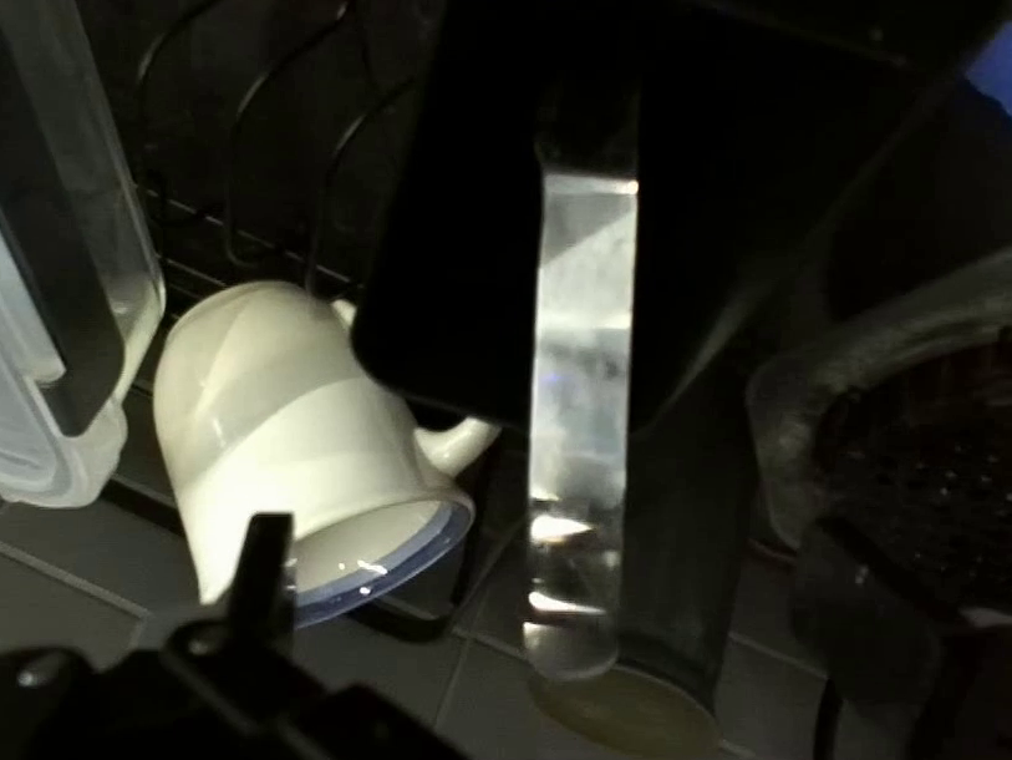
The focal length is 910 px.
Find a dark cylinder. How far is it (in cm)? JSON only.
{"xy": [675, 598], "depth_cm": 28.2}
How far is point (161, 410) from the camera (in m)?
0.29
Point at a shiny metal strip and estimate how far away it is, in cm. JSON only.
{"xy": [583, 413], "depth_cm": 15.4}
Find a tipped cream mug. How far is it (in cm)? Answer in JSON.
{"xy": [279, 413], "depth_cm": 26.6}
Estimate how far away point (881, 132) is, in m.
0.11
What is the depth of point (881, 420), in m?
0.17
